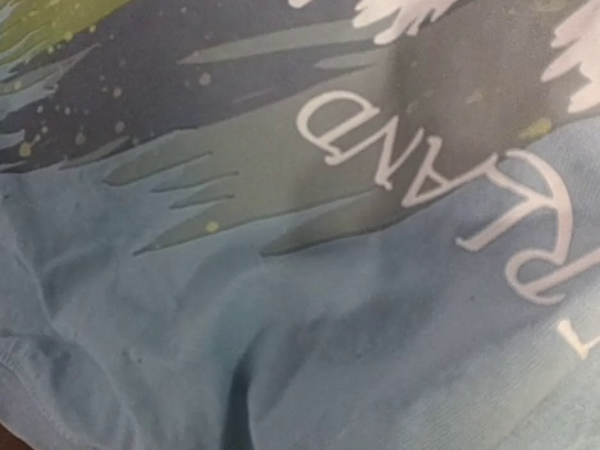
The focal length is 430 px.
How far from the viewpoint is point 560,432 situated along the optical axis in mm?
79

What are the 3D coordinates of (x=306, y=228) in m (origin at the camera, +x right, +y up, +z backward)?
(0.001, -0.001, -0.096)

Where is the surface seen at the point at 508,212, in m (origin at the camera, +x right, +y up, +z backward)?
(0.040, 0.003, -0.077)

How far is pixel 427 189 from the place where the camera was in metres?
0.086

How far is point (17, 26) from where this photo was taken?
112 mm

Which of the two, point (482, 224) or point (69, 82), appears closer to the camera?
point (482, 224)

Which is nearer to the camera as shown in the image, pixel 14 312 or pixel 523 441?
pixel 523 441

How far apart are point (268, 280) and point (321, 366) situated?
0.076ft

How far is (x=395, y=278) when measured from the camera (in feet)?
0.276

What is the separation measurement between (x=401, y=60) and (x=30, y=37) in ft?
0.372

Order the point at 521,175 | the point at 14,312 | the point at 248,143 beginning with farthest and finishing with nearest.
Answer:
the point at 14,312 → the point at 248,143 → the point at 521,175

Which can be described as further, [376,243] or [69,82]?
[69,82]

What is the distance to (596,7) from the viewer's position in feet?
0.224

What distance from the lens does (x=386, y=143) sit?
91 mm

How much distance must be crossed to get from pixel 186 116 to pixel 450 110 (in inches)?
2.48

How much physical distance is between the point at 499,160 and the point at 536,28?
0.031m

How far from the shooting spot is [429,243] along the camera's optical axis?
83mm

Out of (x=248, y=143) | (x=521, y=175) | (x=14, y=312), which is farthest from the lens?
(x=14, y=312)

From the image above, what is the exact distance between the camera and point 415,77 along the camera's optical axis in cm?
8.8

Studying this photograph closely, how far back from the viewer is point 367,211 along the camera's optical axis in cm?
9.1

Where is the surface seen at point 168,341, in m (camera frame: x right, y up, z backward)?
(-0.033, -0.029, -0.100)

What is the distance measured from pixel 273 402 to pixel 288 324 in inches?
0.68

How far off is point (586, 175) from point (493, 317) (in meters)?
0.034
